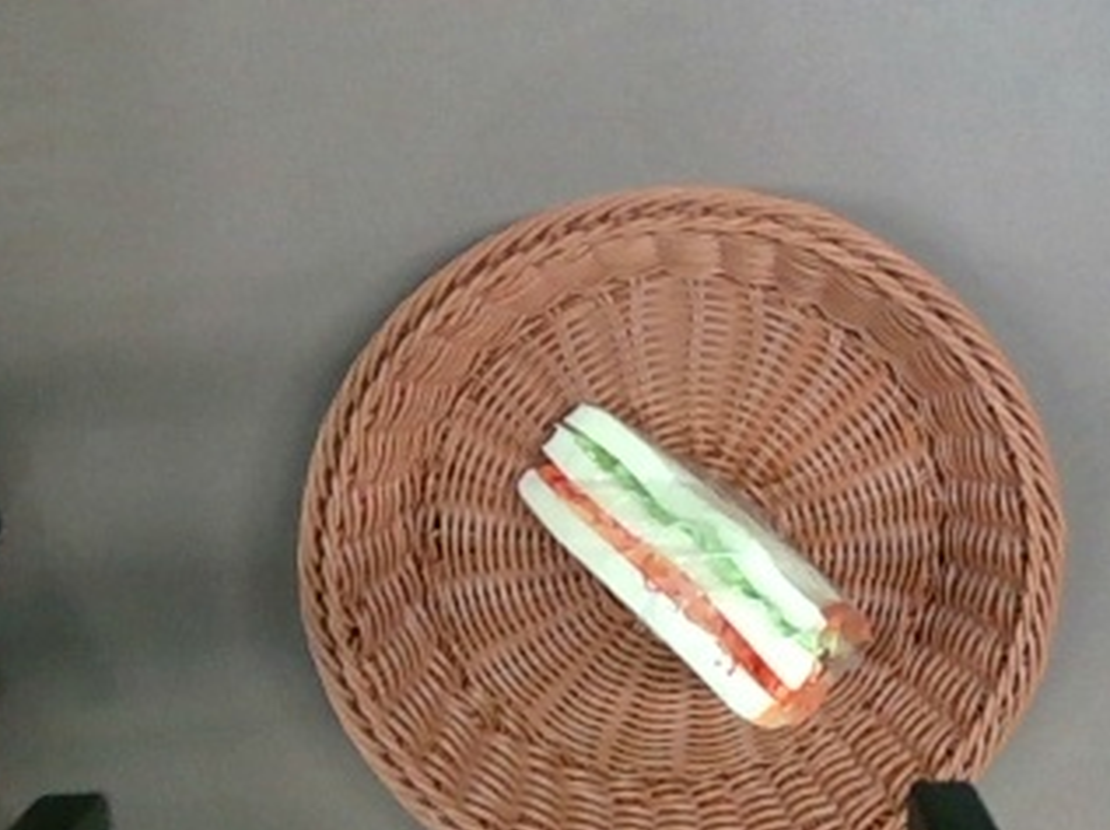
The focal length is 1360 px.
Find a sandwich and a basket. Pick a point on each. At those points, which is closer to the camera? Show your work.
Sandwich: at (688, 562), depth ≈ 48.2 cm
Basket: at (470, 719), depth ≈ 56.5 cm
Compare the depths: 48.2 < 56.5
Closer: sandwich
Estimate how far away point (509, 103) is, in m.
0.540
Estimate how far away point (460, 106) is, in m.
0.539
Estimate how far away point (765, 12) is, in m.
0.537
